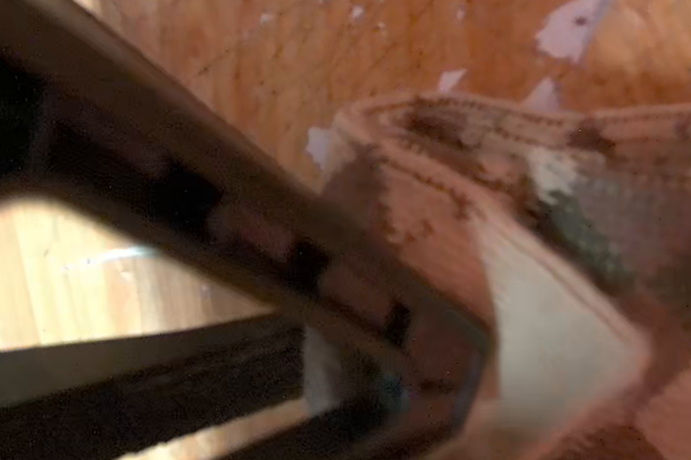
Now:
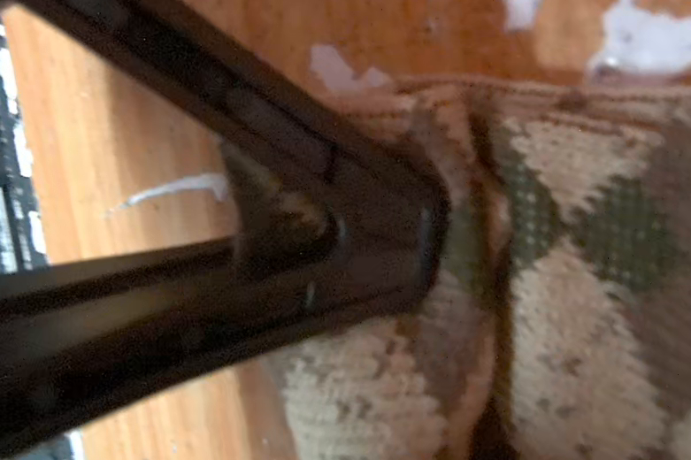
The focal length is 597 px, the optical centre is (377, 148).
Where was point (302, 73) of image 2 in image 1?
[296, 158]
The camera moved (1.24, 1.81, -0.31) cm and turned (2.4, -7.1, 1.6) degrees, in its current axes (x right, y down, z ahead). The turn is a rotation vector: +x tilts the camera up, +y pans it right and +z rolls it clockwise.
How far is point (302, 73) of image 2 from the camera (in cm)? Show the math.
Same point in image 1: (296, 158)
Lens distortion: small
With the camera's turn undone = (296, 158) rotated by (-2.4, 7.1, -1.6) degrees = (371, 184)
Disparity in y = 184 - 73 = 111 px
Pixels from centre = 184 - 148 = 36 px
Depth = (focal length * move down - pixels from centre * move ahead) / disparity = (597 * 1.81 - 36 * (-0.31)) / 111 = (1080.57 - (-11.16)) / 111 = 1091.73 / 111 = 9.8 cm
